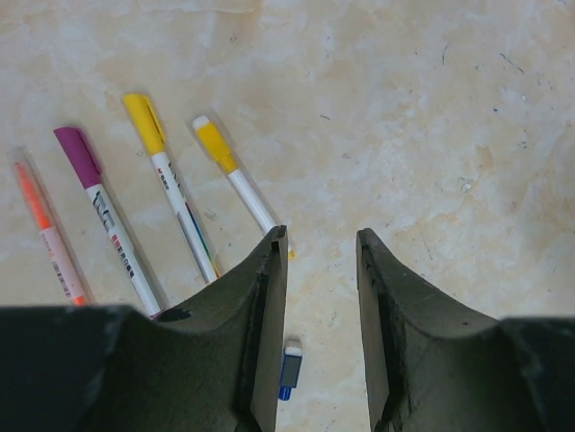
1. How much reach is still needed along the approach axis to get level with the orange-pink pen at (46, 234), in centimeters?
Around 5.9cm.
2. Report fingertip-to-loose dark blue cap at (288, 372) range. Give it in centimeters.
Around 17.2cm.
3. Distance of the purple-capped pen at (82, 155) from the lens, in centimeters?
Around 25.7cm.
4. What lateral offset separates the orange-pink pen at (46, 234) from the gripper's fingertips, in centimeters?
Left 17.7cm.
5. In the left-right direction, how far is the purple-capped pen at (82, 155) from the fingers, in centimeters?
Left 15.4cm.
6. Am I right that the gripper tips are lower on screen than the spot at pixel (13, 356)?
No.
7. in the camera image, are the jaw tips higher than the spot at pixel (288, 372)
Yes.
